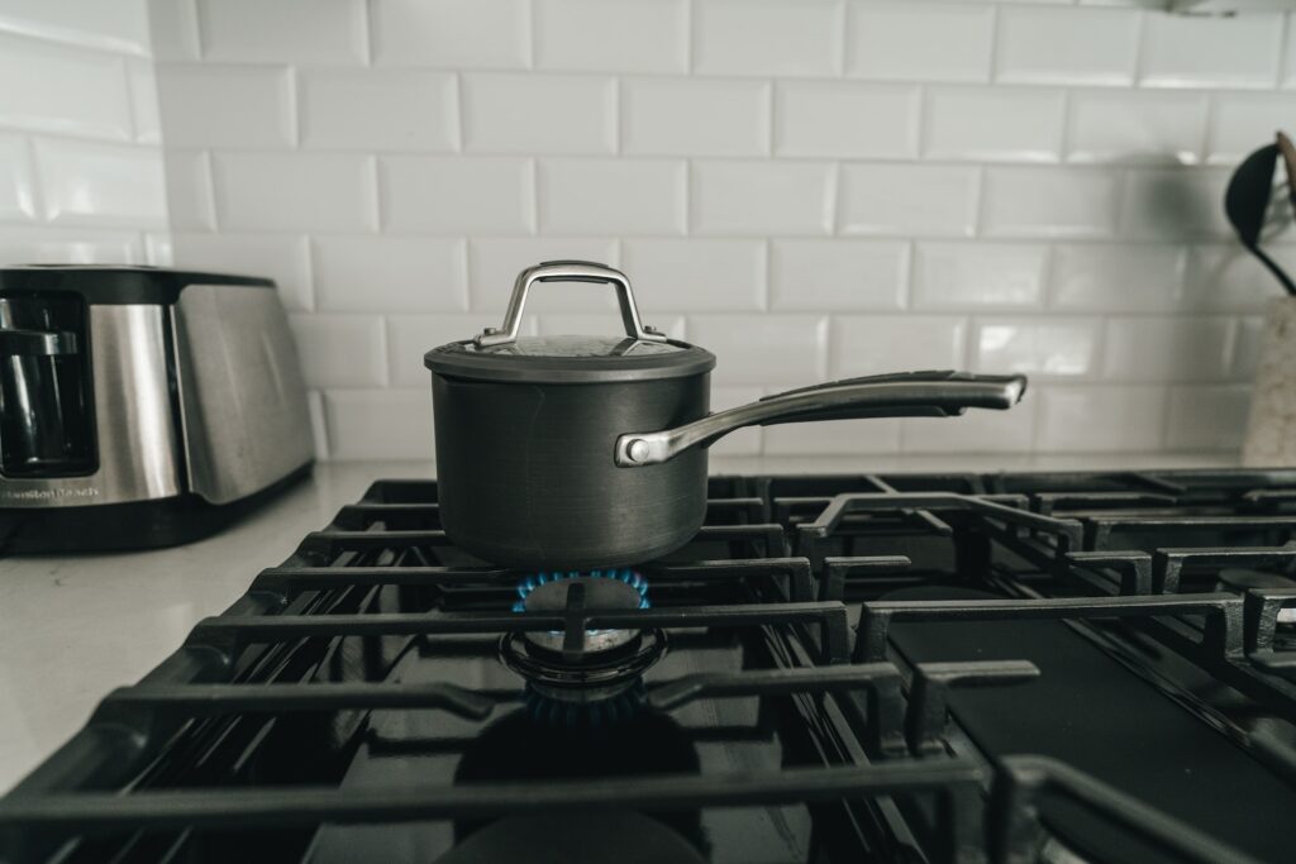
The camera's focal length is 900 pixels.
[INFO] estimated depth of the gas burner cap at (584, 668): 0.518 m
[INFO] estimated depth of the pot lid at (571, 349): 0.538 m
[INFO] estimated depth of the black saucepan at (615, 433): 0.502 m
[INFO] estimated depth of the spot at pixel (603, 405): 0.499 m
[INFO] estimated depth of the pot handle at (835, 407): 0.483 m
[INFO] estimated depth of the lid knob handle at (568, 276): 0.583 m
